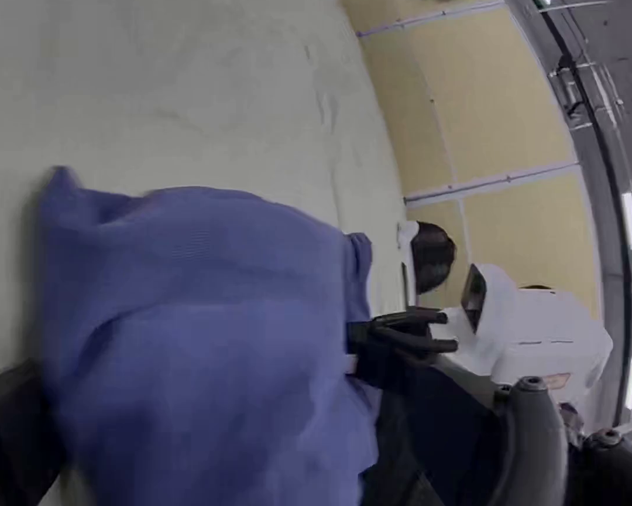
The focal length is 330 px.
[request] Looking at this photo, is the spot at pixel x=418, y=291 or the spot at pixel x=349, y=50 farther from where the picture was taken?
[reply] the spot at pixel x=418, y=291
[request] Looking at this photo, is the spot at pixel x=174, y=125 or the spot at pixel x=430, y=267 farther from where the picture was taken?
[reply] the spot at pixel x=430, y=267
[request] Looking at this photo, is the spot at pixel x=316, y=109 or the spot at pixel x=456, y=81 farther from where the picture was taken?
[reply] the spot at pixel x=456, y=81
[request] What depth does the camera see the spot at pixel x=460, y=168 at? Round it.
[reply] 1.5 m
